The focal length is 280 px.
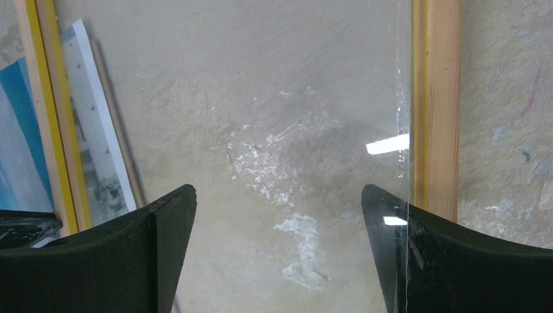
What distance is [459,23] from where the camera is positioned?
0.136 meters

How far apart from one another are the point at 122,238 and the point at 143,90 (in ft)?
0.622

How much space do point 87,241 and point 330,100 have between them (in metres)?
0.149

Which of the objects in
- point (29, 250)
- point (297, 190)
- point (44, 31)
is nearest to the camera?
point (29, 250)

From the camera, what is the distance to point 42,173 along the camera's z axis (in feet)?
0.992

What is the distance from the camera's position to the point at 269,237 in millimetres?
217

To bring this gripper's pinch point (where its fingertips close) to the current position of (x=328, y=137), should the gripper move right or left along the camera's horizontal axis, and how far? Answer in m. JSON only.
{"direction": "right", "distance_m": 0.032}

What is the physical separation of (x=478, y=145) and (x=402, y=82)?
55 millimetres

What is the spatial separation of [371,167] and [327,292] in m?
0.099

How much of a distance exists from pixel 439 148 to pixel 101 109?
271mm

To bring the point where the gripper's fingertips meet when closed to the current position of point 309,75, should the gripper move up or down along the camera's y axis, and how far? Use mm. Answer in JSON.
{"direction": "up", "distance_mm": 71}

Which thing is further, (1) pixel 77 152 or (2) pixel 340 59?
(1) pixel 77 152

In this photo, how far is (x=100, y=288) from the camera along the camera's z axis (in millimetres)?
71

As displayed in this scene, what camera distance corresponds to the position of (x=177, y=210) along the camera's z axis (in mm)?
123

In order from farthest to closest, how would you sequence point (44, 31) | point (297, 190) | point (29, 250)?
point (44, 31) → point (297, 190) → point (29, 250)

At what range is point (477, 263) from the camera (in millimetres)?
62

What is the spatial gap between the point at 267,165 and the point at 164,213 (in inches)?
4.16

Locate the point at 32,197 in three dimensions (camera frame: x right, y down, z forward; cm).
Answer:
(-28.1, 4.1, 31.6)

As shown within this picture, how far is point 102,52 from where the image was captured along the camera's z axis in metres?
0.246

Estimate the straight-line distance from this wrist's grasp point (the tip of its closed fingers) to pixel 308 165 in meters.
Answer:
0.052

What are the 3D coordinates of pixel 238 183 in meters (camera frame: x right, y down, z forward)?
(-0.033, 0.017, 0.219)

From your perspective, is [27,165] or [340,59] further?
[27,165]

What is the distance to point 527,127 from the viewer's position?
0.148 meters

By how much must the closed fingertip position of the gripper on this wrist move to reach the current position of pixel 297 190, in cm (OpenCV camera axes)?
(1.3, 0.5, 5.3)

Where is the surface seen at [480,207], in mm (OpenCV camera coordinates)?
(115, 27, 162)

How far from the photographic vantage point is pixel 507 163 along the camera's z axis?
0.505 ft

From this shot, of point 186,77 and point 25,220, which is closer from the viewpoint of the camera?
point 186,77
